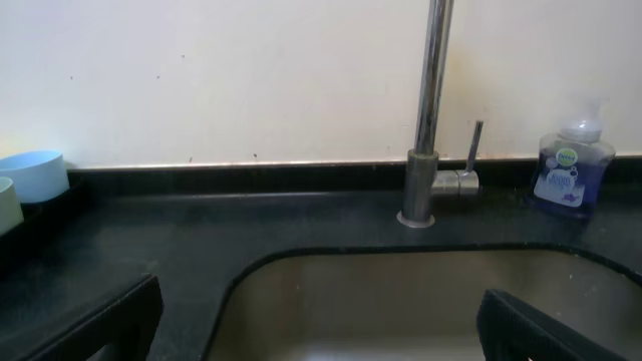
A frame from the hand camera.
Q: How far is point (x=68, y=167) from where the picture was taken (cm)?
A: 48.7
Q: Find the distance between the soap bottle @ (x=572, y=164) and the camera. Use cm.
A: 42.1
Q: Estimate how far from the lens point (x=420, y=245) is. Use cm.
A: 37.4
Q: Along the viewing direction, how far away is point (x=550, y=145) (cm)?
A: 44.1
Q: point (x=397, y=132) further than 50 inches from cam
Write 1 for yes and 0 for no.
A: 0
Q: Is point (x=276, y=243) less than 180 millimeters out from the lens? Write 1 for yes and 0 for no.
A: 0
